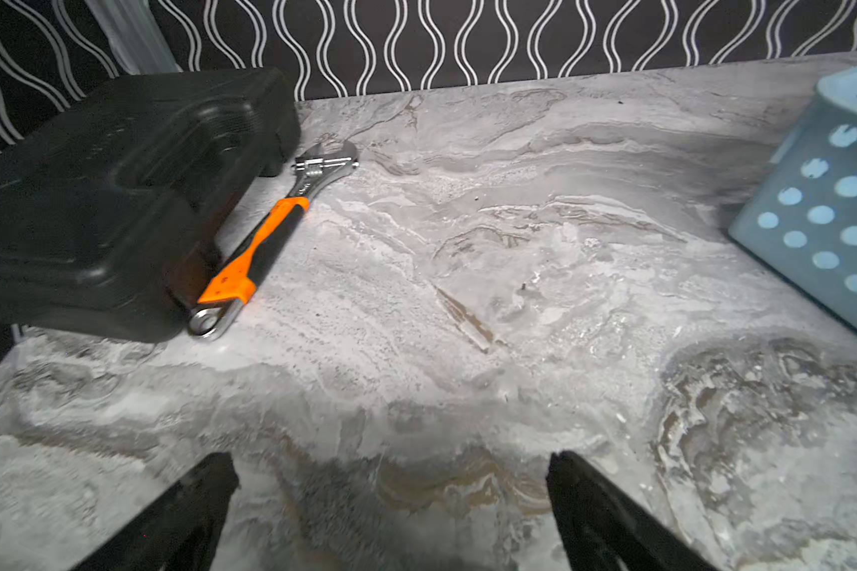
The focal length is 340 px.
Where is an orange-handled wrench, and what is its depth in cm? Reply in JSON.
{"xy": [243, 273], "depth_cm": 21.3}
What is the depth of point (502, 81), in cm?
39.7
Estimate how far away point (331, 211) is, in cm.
26.5
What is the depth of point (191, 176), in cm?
23.4
